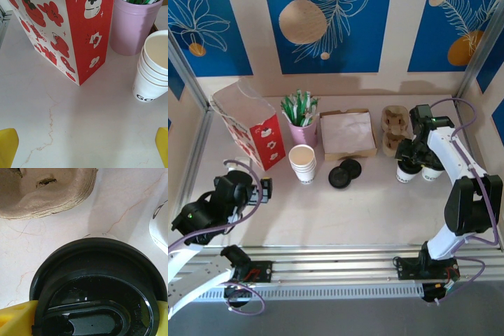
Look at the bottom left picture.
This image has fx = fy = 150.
The TCP must translate sideways to align with the small white black-lidded paper cup at (99,263), by 0.1 cm to the right.
